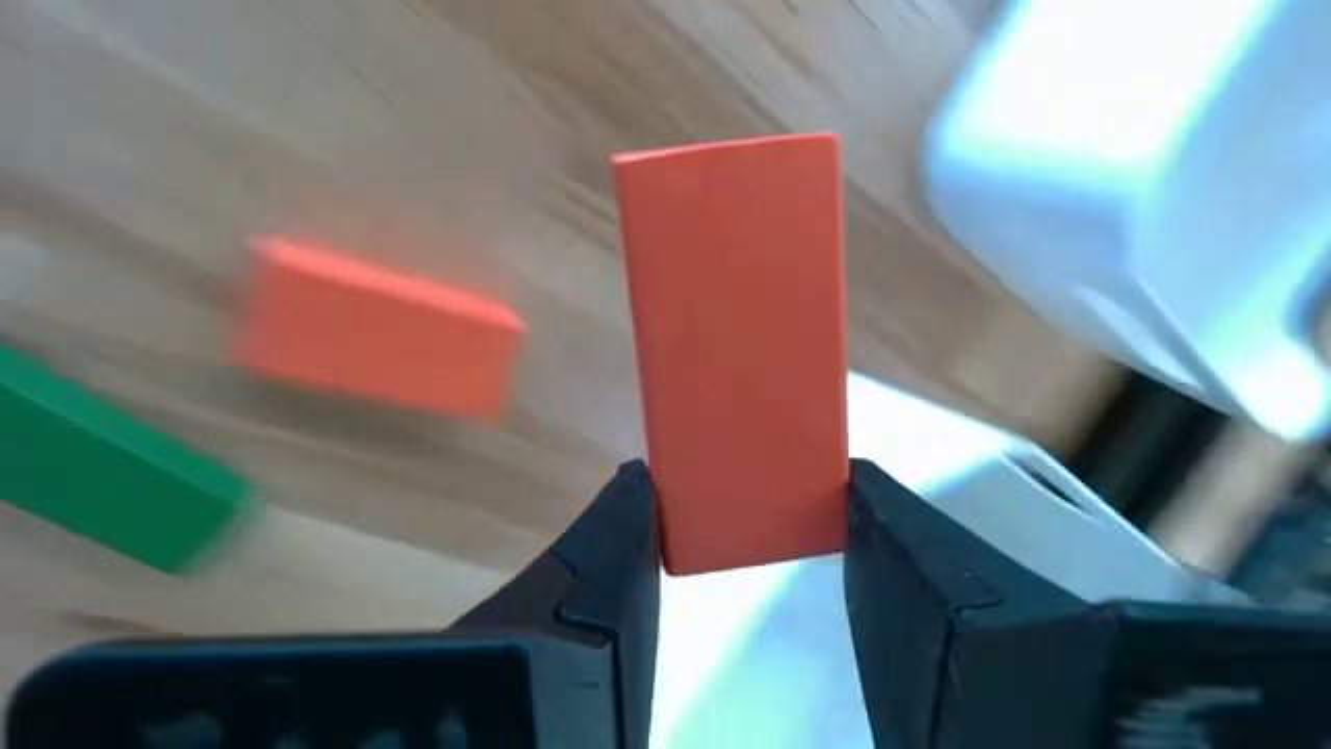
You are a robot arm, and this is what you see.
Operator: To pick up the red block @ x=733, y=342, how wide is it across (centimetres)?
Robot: 2.8 centimetres.
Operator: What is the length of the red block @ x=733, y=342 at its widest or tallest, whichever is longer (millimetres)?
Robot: 59 millimetres.
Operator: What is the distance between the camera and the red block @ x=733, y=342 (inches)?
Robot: 3.6 inches.
